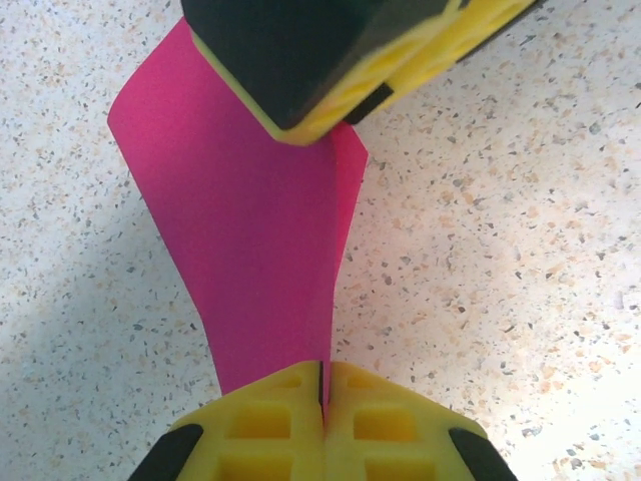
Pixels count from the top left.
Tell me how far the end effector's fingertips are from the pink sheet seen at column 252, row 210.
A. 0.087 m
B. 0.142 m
A
